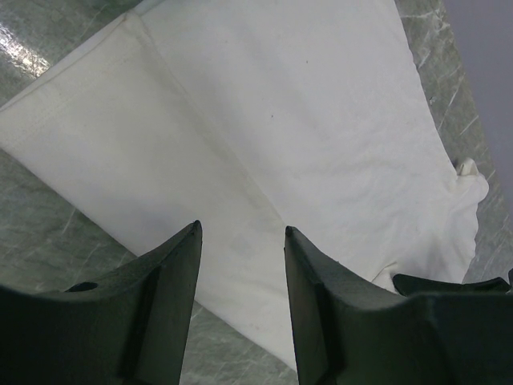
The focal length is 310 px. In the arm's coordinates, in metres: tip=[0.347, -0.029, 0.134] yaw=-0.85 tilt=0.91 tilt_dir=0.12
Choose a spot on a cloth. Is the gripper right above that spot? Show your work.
Cloth: pixel (246, 116)
Going straight down, the gripper lands at: (158, 194)
Gap right in the image ≈ 0.080 m
Gap up in the image ≈ 0.063 m
Image right, in the arm's axes = (cos(yaw), sin(yaw)) = (cos(-0.85), sin(-0.85)) = (0.660, -0.751)
Image up, in the arm's axes = (-sin(yaw), cos(yaw)) = (0.751, 0.660)
Move = gap right × image right + gap up × image up = 0.080 × (0.660, -0.751) + 0.063 × (0.751, 0.660) = (0.100, -0.019) m
New position = tip + move = (0.347, -0.029) + (0.100, -0.019) = (0.447, -0.048) m
Length of the move = √(0.100² + (-0.019)²) = 0.102 m
Lined up (within 0.02 m)? 0.102 ≥ 0.02, so no
